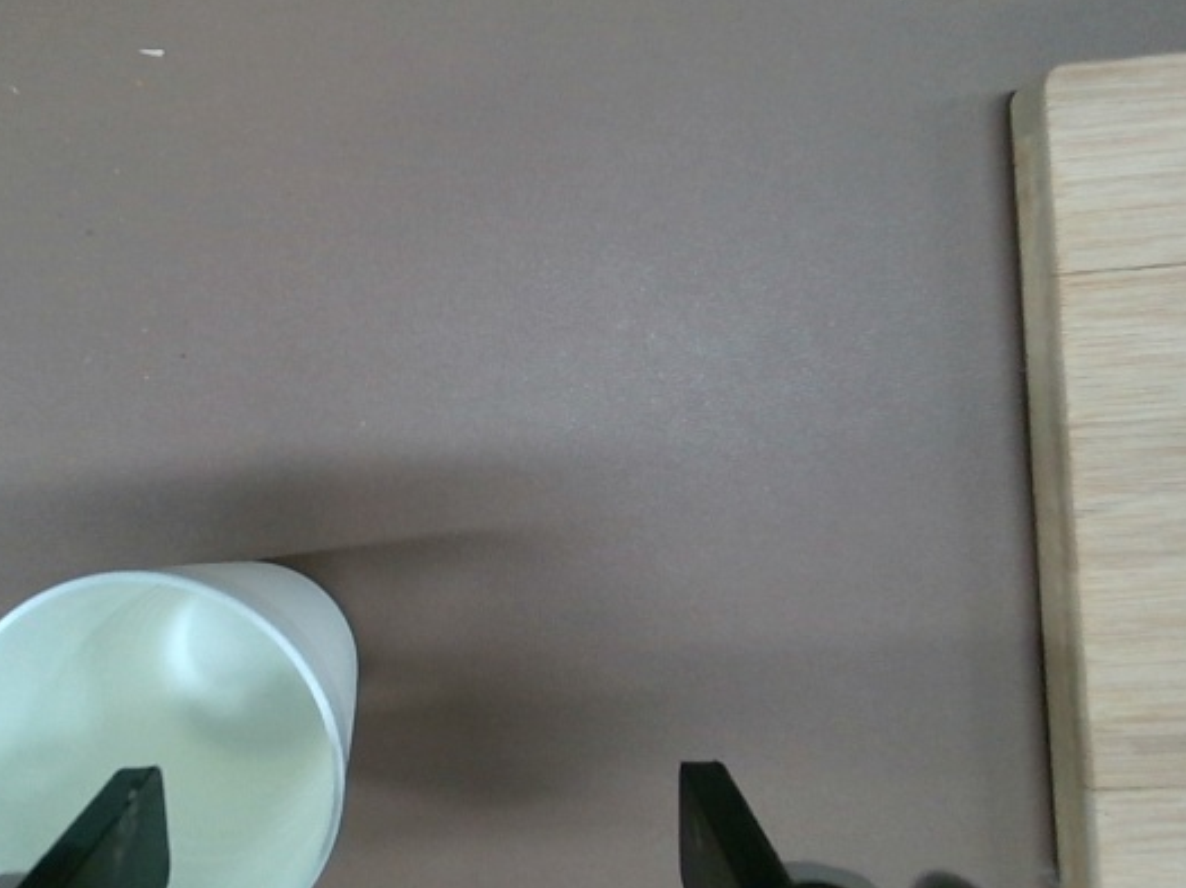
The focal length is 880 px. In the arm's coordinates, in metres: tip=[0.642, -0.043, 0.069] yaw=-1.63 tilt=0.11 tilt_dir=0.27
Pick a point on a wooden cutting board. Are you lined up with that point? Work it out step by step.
Wooden cutting board: pixel (1101, 129)
Spot straight below the gripper: (446, 675)
Gap right in the picture: about 0.166 m
Gap up in the picture: about 0.138 m
Picture right, in the arm's axes = (cos(yaw), sin(yaw)) = (cos(-1.63), sin(-1.63)) = (-0.059, -0.998)
Picture up, in the arm's axes = (-sin(yaw), cos(yaw)) = (0.998, -0.059)
Move = gap right * picture right + gap up * picture up = 0.166 * (-0.059, -0.998) + 0.138 * (0.998, -0.059) = (0.128, -0.174) m
Target = tip + move = (0.642, -0.043) + (0.128, -0.174) = (0.770, -0.217) m
Length of the move = sqrt(0.128^2 + (-0.174)^2) = 0.216 m
Lined up (within 0.02 m)? 0.216 >= 0.02, so no
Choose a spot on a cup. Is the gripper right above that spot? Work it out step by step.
Cup: pixel (206, 670)
Spot straight below the gripper: (446, 675)
Gap right in the picture: about -0.065 m
Gap up in the picture: about 0.002 m
Picture right, in the arm's axes = (cos(yaw), sin(yaw)) = (cos(-1.63), sin(-1.63)) = (-0.059, -0.998)
Picture up, in the arm's axes = (-sin(yaw), cos(yaw)) = (0.998, -0.059)
Move = gap right * picture right + gap up * picture up = -0.065 * (-0.059, -0.998) + 0.002 * (0.998, -0.059) = (0.006, 0.065) m
Target = tip + move = (0.642, -0.043) + (0.006, 0.065) = (0.648, 0.022) m
Length of the move = sqrt(0.006^2 + 0.065^2) = 0.065 m
Lined up (within 0.02 m)? 0.065 >= 0.02, so no
